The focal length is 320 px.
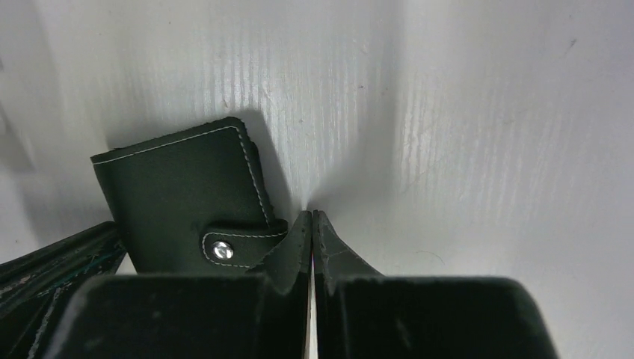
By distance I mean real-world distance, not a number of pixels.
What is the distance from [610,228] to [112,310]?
0.18 metres

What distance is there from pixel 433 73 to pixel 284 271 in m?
0.09

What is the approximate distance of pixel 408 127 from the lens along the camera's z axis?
13.3cm

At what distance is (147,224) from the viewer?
14.9 centimetres

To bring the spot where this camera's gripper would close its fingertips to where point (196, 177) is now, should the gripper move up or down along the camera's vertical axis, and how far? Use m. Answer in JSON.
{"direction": "up", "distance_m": 0.018}

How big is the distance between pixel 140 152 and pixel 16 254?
0.393 feet

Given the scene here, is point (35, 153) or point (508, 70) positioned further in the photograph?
point (35, 153)

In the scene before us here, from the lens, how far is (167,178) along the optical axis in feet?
0.46

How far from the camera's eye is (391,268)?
158 millimetres

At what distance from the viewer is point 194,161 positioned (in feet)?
0.45

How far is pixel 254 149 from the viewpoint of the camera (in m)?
0.14

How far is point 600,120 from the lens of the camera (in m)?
0.12

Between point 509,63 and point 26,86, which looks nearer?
point 509,63

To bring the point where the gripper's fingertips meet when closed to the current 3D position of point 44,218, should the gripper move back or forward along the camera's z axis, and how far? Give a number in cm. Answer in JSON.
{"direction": "forward", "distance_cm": 2.3}

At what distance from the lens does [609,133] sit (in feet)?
0.41

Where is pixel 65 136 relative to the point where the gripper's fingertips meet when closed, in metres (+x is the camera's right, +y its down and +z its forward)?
(-0.118, -0.038, 0.004)

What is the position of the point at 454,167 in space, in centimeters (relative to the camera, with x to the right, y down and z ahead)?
(5.9, -0.6, 13.6)

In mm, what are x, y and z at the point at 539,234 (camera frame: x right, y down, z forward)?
(99, 24, 142)

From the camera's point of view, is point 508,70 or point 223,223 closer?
point 508,70

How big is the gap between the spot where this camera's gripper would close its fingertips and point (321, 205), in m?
0.007

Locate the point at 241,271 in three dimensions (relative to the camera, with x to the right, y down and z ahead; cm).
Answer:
(-3.3, 4.1, 14.7)

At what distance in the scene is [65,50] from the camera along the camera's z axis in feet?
0.46

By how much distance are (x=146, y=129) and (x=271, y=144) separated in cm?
5.9

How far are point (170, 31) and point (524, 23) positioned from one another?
0.444 ft
